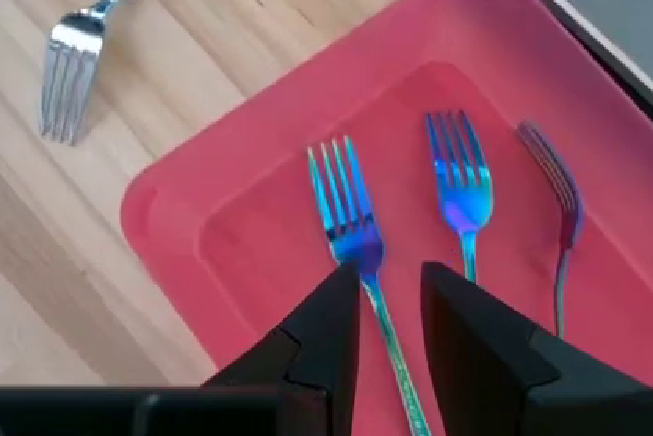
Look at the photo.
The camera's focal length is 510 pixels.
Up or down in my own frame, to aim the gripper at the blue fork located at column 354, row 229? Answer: Down.
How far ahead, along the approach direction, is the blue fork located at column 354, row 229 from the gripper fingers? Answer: 12.8 cm forward.
